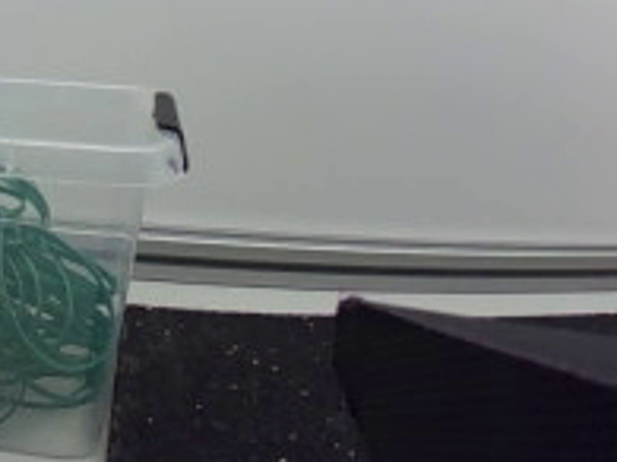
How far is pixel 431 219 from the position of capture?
0.698 metres

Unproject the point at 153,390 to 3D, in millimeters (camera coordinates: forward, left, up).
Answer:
(413, 88, -96)

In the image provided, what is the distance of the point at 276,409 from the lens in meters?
0.418

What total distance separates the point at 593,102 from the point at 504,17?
13.9 centimetres

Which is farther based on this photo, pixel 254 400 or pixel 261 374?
pixel 261 374

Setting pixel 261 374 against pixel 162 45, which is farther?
pixel 162 45

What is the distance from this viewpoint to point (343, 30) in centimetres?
61.9

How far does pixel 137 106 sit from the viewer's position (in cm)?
45.3

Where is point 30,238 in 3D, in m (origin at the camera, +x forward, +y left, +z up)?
(0.297, 0.121, -0.005)

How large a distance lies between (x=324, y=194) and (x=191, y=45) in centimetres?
18.3

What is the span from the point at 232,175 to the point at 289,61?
0.113 meters

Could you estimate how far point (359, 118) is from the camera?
64.9 centimetres

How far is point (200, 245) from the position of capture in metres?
0.612

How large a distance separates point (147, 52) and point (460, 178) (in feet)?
1.053

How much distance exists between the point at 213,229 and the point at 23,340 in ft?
1.092

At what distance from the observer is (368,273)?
0.657 m

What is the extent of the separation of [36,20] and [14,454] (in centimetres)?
37.7

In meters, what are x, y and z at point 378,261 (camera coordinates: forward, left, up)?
(0.655, -0.064, -0.028)

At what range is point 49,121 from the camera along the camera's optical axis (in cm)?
44.9

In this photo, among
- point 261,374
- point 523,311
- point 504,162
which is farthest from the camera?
point 504,162

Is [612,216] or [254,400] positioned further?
[612,216]

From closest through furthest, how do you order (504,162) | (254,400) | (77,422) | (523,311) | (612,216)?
(77,422), (254,400), (523,311), (504,162), (612,216)

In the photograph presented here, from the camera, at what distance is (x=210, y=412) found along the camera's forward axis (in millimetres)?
403
